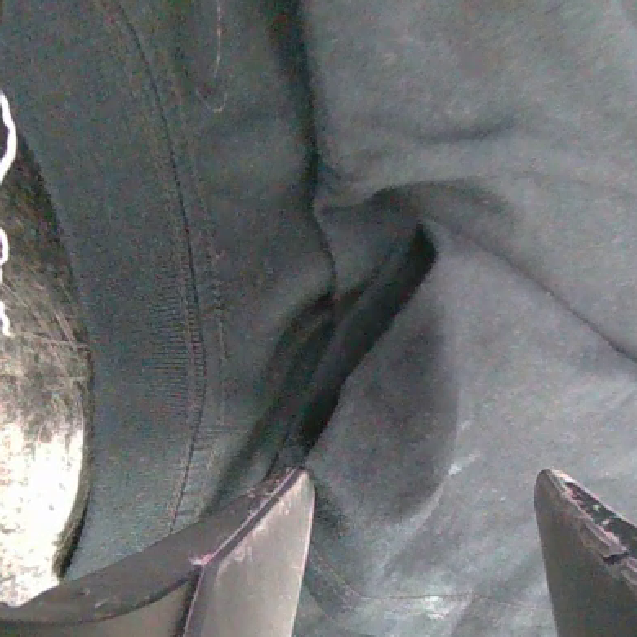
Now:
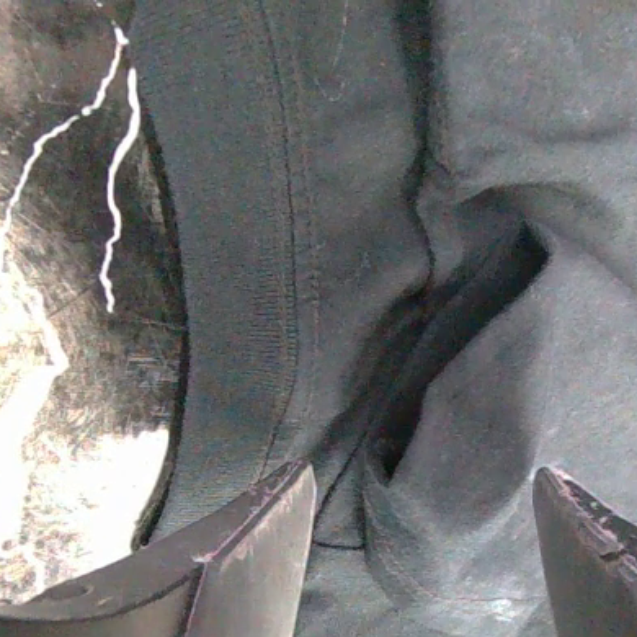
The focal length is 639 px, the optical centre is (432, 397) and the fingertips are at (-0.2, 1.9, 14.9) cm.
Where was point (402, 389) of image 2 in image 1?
[318, 391]
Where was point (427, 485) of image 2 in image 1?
[348, 482]
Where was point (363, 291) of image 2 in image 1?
[267, 297]
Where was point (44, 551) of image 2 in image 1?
out of view
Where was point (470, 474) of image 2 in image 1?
[389, 469]
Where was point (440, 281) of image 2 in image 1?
[343, 283]
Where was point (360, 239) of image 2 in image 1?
[259, 246]
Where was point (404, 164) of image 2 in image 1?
[297, 170]
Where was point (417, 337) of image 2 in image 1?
[327, 339]
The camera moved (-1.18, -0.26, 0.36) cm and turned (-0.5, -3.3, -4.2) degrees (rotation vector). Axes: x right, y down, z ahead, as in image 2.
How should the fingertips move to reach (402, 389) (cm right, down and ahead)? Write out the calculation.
In image 1: (318, 391)
Lens distortion: small
Corrected for the turn = (318, 391) rotated by (0.5, 3.3, 4.2) degrees = (357, 379)
Shift in x = 357 - 402 = -45 px
Pixels from centre = 357 - 432 = -75 px
Depth = (focal length * move right - pixels from centre * move ahead) / shift = (639 * (-1.18) - (-75) * 0.36) / (-45) = (-754.02 - (-27)) / (-45) = -727.02 / (-45) = 16.2 cm
Right of the camera = (x - centre x) * depth / focal length = (402 - 432) * 16.2 / 639 = -0.8 cm
Down from the camera = (y - centre y) * depth / focal length = (389 - 397) * 16.2 / 639 = -0.2 cm
Offset = (right, down, depth) - fingertips = (-0.8, -0.2, 16.2) - (-0.2, 1.9, 14.9) = (-0.6, -2.1, 1.3) cm
Would closing now pinch that exact spot? no
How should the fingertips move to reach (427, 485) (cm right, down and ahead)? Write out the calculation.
In image 1: (348, 482)
Lens distortion: small
Corrected for the turn = (348, 482) rotated by (0.5, 3.3, 4.2) degrees = (379, 471)
Shift in x = 379 - 427 = -48 px
Pixels from centre = 379 - 432 = -53 px
Depth = (focal length * move right - pixels from centre * move ahead) / shift = (639 * (-1.18) - (-53) * 0.36) / (-48) = (-754.02 - (-19.08)) / (-48) = -734.94 / (-48) = 15.3 cm
Right of the camera = (x - centre x) * depth / focal length = (427 - 432) * 15.3 / 639 = -0.1 cm
Down from the camera = (y - centre y) * depth / focal length = (485 - 397) * 15.3 / 639 = 2.1 cm
Offset = (right, down, depth) - fingertips = (-0.1, 2.1, 15.3) - (-0.2, 1.9, 14.9) = (0.1, 0.2, 0.4) cm
Would closing now pinch that exact spot? yes
